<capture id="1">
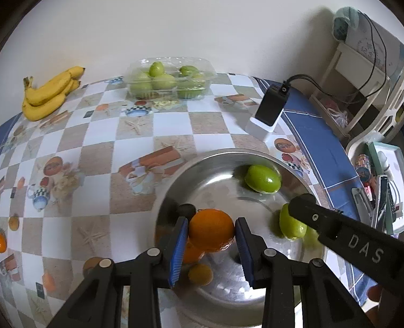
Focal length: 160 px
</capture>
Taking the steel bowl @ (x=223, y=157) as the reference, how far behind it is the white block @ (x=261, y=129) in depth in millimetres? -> ~56 millimetres
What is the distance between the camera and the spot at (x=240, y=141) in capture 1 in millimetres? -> ~285 millimetres
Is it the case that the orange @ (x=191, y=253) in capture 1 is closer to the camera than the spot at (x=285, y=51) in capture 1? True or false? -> true
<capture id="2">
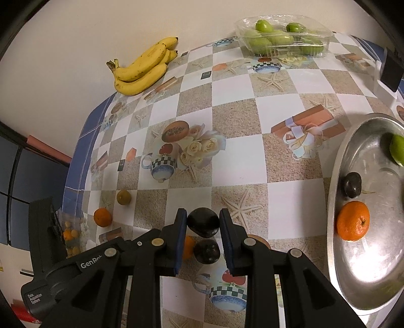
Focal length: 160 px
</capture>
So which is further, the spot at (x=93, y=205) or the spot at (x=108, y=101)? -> the spot at (x=108, y=101)
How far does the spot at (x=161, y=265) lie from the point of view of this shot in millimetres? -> ~66 millimetres
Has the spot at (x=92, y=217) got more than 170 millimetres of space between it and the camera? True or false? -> true
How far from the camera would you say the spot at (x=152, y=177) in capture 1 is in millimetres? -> ~221 millimetres
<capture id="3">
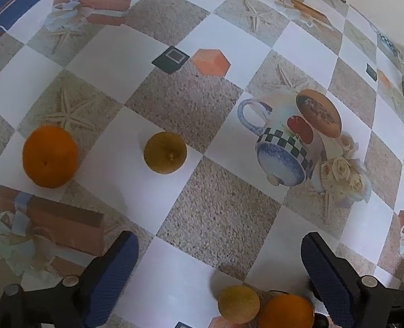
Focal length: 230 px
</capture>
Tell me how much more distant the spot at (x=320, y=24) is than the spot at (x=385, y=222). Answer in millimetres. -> ~46 millimetres
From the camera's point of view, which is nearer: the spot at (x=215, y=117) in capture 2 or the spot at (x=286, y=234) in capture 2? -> the spot at (x=286, y=234) in capture 2
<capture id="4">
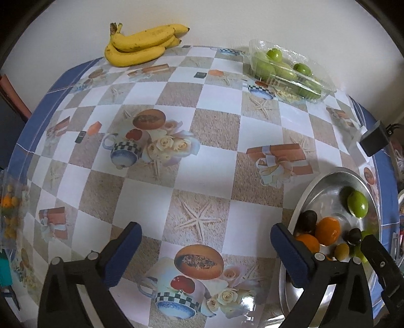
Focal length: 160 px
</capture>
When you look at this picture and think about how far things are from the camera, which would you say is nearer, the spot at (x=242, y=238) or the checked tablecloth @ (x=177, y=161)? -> the spot at (x=242, y=238)
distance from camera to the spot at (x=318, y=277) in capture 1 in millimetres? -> ~45 millimetres
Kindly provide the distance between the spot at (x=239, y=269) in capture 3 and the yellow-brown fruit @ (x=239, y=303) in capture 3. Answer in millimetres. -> ~27 millimetres
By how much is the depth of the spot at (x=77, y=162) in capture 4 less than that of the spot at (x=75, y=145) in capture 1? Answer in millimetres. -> 45 millimetres
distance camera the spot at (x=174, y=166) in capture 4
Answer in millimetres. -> ~186 millimetres
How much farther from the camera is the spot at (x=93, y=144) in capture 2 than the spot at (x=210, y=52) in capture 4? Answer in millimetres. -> 116 millimetres
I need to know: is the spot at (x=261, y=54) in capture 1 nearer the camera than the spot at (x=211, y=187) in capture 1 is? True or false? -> false
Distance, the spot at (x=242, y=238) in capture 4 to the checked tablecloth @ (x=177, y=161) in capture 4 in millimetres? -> ~119 millimetres
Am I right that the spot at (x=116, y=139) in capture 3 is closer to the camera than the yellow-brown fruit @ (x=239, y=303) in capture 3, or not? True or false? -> false
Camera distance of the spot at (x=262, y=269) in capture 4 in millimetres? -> ~146 millimetres
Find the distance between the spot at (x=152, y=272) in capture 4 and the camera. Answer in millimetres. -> ~143 millimetres
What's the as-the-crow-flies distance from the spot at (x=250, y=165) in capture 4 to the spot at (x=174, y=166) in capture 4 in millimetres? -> ~94 millimetres
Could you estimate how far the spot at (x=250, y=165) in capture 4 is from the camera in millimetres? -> ~187 millimetres
